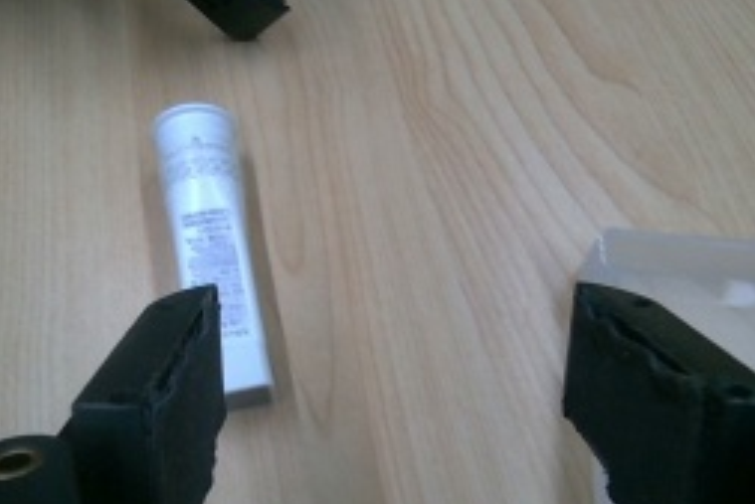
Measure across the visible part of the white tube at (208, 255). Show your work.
Real span ~ 2.0 cm
Opposite edges: (176, 260), (250, 250)
Span in the image = sqrt((250 - 176)**2 + (260 - 250)**2) = 75 px
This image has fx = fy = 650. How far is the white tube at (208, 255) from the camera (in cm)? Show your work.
Distance = focal length * real span / span in the image = 650 * 2.0 / 75 = 17.3 cm
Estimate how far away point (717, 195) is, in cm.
20.9
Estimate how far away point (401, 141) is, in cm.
21.7
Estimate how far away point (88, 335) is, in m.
0.184
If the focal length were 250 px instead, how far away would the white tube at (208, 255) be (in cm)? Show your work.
Distance = focal length * real span / span in the image = 250 * 2.0 / 75 = 6.7 cm
